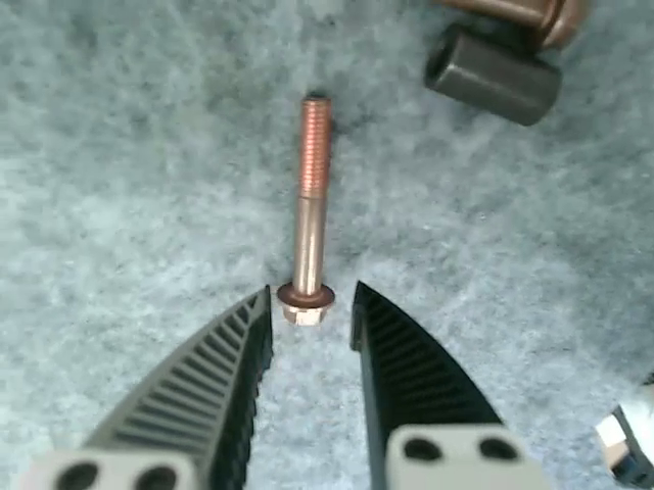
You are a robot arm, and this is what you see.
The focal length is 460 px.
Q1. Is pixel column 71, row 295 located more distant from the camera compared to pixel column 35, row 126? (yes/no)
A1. Yes

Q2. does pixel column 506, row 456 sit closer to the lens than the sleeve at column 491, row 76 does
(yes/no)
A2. Yes

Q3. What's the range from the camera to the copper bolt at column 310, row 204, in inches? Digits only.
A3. 5.9

